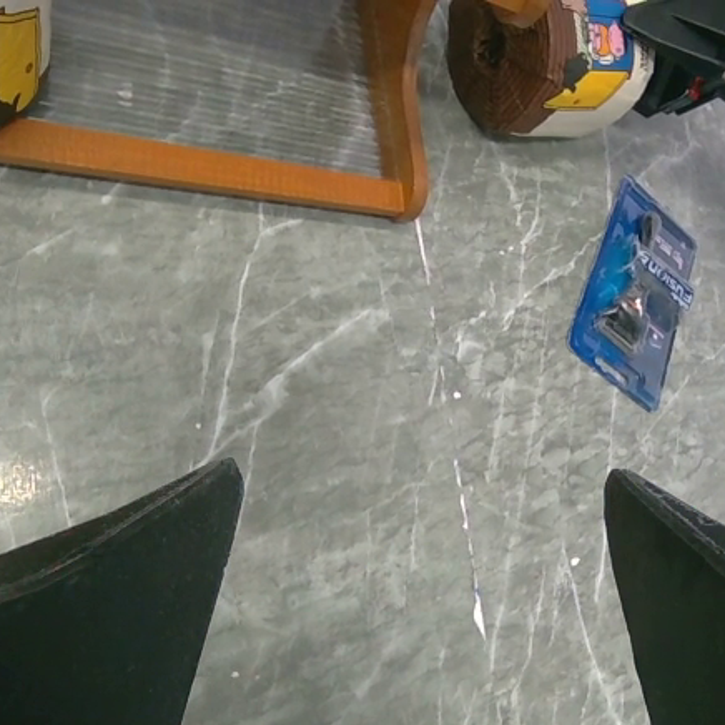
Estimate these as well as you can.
Prompt: Gripper needs to go left or right to reach the end cream-and-brown-wrapped roll at (564, 75)?
Options: right | left
Response: right

Prompt: How much farther forward along the approach axis is the end cream-and-brown-wrapped roll at (564, 75) than the fingertips?
Options: 0.174 m | 0.084 m | 0.041 m | 0.359 m
Response: 0.359 m

Prompt: Looking down from my wrist, is the blue packet off to my left?
Options: No | Yes
Response: No

Prompt: Please estimate how far the blue packet lies ahead of the gripper tips along its pointing axis.
Options: 0.049 m | 0.091 m | 0.170 m | 0.317 m
Response: 0.317 m

